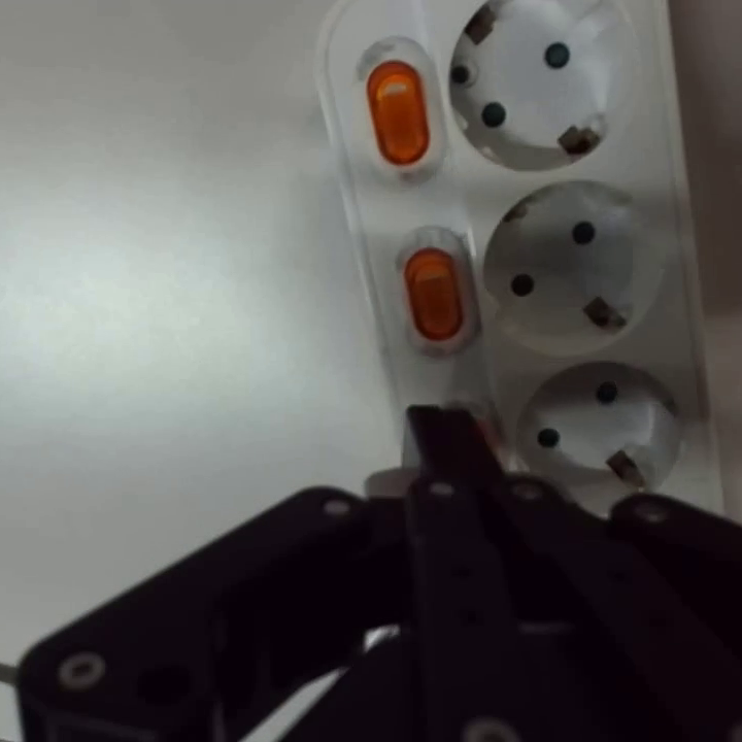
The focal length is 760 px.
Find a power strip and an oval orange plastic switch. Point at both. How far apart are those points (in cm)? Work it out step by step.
Power strip: at (502, 101), depth ≈ 18.0 cm
Oval orange plastic switch: at (397, 101), depth ≈ 16.7 cm
Gap across the image ≈ 2.7 cm
Depth gap = 18.0 - 16.7 = 1.3 cm
Total distance = √(gap across the image² + depth gap²) = √(2.7² + 1.3²) = 3.0 cm
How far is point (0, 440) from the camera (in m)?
0.245
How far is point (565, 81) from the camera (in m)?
0.176
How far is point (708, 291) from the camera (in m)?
0.214
